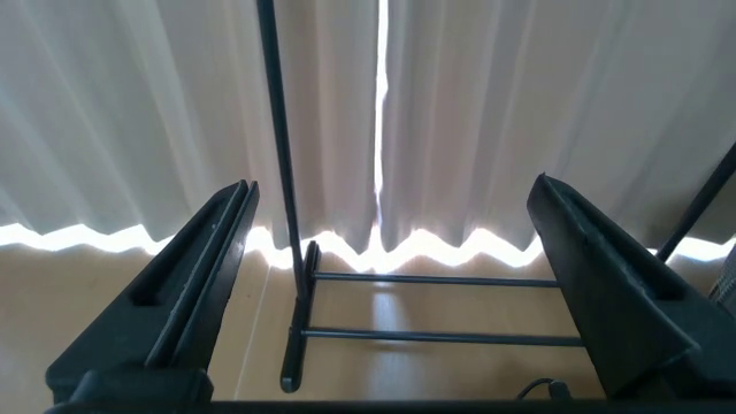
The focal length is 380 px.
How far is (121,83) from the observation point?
77.0 cm

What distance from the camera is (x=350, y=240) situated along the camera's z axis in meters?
1.014

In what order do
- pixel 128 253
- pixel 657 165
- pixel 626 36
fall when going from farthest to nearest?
pixel 128 253 → pixel 657 165 → pixel 626 36

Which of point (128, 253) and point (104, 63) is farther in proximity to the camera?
point (128, 253)

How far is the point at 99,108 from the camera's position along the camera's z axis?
799 millimetres

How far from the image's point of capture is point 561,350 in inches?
32.52

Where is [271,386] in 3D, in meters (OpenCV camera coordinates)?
(-0.188, 0.374, 0.768)

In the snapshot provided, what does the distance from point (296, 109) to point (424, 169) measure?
1.068 feet

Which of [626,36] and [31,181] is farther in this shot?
[31,181]

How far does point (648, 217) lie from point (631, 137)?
268mm

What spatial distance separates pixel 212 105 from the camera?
2.580ft

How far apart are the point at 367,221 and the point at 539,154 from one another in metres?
0.429

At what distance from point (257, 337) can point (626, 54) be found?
3.104ft

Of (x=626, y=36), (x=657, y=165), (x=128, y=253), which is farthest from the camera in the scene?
(x=128, y=253)

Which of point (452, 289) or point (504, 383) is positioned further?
point (452, 289)

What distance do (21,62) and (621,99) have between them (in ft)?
3.937

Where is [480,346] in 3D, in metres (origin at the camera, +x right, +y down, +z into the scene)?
(0.262, 0.315, 0.832)

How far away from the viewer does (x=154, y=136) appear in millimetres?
860

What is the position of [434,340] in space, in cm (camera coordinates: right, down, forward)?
(16.0, 30.4, 84.0)

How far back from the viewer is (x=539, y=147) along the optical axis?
81.1 cm

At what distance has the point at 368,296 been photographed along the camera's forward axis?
93.2cm

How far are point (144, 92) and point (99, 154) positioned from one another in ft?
0.704

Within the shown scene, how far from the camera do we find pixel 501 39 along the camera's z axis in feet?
2.174
